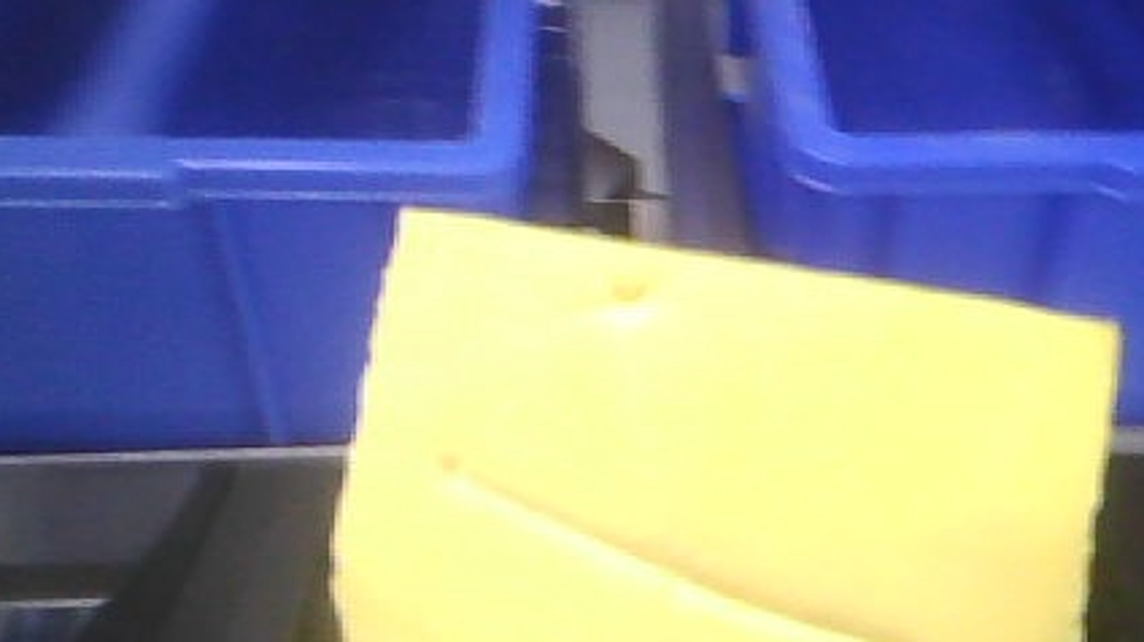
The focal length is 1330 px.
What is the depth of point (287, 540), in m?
0.096
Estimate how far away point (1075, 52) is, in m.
0.847
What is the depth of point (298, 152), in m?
0.465
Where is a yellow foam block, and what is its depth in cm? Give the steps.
Pixel: (719, 554)
Opposite edges: (338, 539), (1080, 631)
Apparent span = √((1080 - 338)² + (631 - 539)²) = 748 px
Physical span ≈ 5.2 cm
Depth = focal length × physical span / apparent span = 1330 × 5.2 / 748 = 9.2 cm
